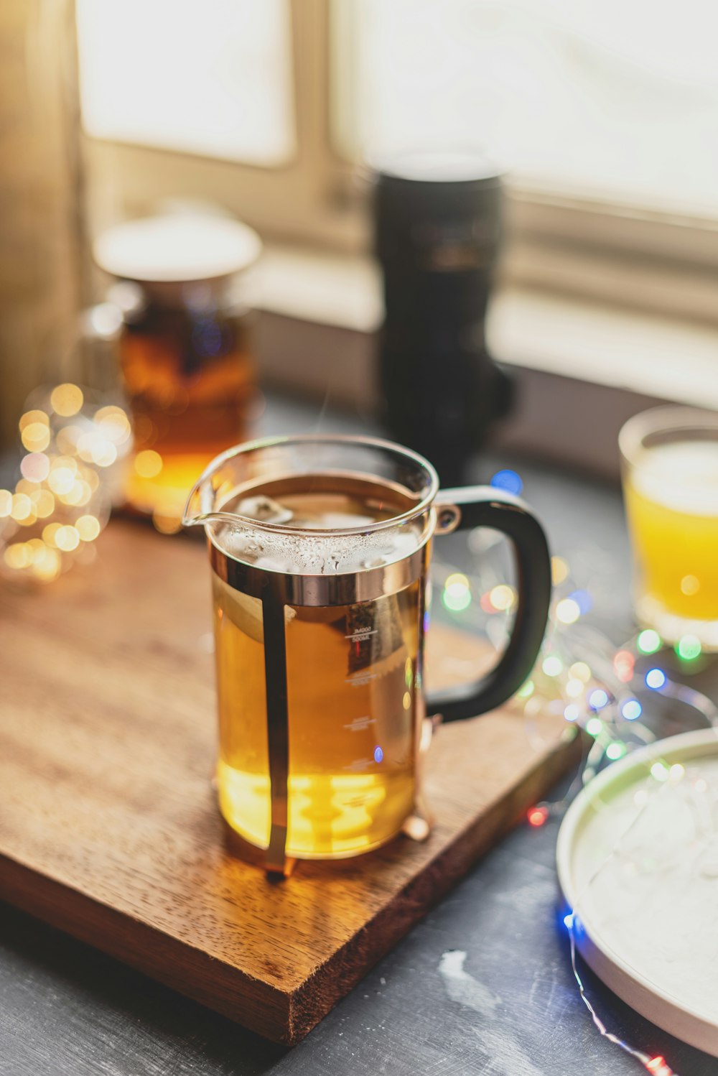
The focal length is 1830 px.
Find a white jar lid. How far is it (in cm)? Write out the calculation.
Location: (176, 248)
Edges: (92, 252), (260, 246)
Span in the image = sqrt((260 - 92)^2 + (252 - 246)^2) = 168 px
Actual span ≈ 9.3 cm
Distance = focal length * actual span / span in the image = 1830 * 9.3 / 168 = 101.3 cm
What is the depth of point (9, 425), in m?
1.252
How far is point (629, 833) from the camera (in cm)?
78.6
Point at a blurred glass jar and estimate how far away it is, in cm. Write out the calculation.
Location: (182, 348)
Edges: (177, 529), (182, 214)
Span in the image = sqrt((182 - 177)^2 + (529 - 214)^2) = 315 px
Actual span ≈ 17.4 cm
Distance = focal length * actual span / span in the image = 1830 * 17.4 / 315 = 101.1 cm
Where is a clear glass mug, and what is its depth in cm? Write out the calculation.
Location: (339, 633)
Edges: (309, 855), (365, 439)
Span in the image = sqrt((365 - 309)^2 + (855 - 439)^2) = 420 px
Actual span ≈ 17.0 cm
Distance = focal length * actual span / span in the image = 1830 * 17.0 / 420 = 74.1 cm
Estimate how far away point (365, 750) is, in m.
0.740
